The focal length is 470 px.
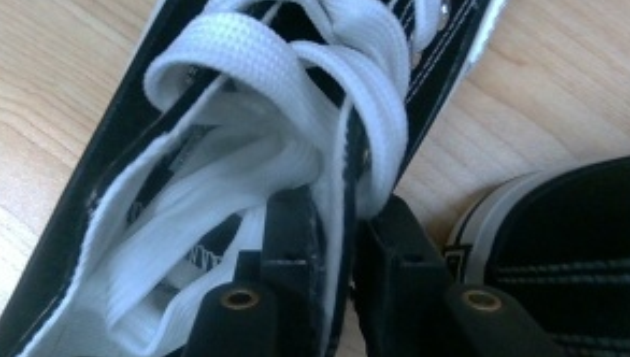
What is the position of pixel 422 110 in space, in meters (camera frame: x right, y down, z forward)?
(0.029, -0.018, 0.131)

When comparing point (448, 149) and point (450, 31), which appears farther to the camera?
point (448, 149)

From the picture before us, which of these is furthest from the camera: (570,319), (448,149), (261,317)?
(448,149)

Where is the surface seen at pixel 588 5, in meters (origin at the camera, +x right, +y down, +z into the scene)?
(0.098, -0.062, 0.178)

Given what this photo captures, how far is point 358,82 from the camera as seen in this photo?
89 mm

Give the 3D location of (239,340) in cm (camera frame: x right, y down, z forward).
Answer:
(-1.0, 2.1, 6.0)

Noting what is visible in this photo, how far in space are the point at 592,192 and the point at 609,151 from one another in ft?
0.23

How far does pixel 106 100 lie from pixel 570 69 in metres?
0.16

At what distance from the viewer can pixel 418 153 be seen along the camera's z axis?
0.16m

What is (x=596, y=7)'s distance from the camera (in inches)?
7.03

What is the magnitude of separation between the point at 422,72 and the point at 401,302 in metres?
0.08

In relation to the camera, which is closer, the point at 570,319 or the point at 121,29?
the point at 570,319

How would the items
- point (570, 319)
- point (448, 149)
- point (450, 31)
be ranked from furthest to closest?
point (448, 149), point (450, 31), point (570, 319)

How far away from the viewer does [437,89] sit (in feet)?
0.44

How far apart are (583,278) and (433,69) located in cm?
6.9

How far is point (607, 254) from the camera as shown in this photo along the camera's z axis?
0.09m

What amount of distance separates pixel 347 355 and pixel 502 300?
82mm

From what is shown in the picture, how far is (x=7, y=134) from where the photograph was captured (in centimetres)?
14.1

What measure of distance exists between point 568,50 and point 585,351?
0.12 m

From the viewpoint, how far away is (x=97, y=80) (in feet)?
0.48

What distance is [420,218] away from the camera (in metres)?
0.15

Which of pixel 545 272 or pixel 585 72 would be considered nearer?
pixel 545 272

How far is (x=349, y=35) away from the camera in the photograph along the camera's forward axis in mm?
97
